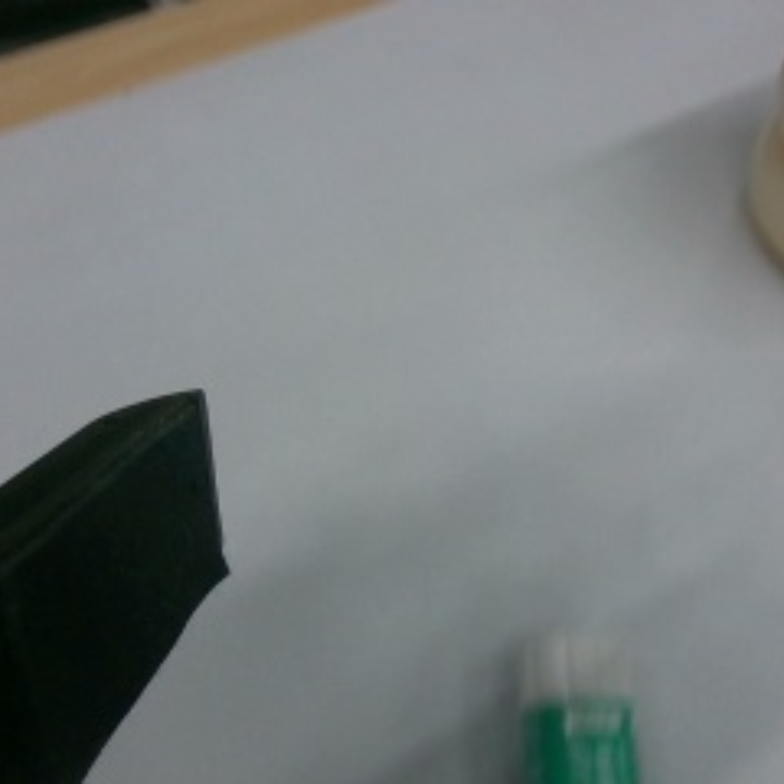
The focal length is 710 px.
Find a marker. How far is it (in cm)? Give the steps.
Pixel: (579, 723)
Edge pixels: (521, 708), (632, 708)
Apparent size = 632 − 521 = 111 px
Real size ≈ 2.3 cm
Distance from the camera = focal length × real size / apparent size = 710 × 2.3 / 111 = 14.7 cm
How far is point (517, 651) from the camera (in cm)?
17.3
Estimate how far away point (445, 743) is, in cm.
16.2
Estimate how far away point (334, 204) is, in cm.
26.2
